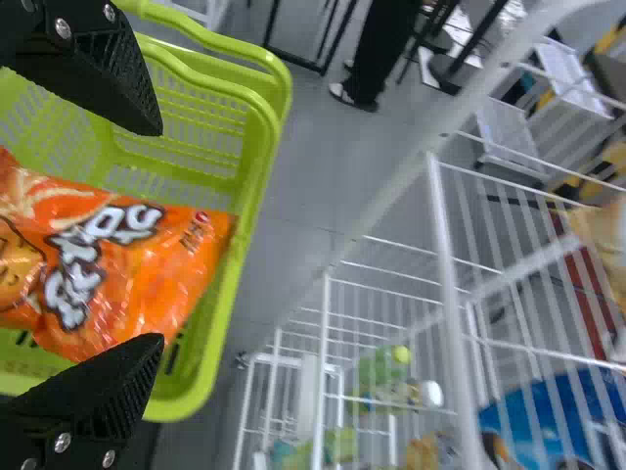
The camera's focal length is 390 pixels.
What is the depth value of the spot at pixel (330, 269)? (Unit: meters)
0.567 meters
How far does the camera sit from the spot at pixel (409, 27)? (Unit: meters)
1.575 meters
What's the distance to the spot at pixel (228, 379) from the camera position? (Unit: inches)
43.4 inches
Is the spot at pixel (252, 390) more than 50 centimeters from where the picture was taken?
Yep
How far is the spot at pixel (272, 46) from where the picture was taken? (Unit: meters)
1.932 meters
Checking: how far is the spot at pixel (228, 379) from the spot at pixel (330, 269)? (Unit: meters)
0.704 meters
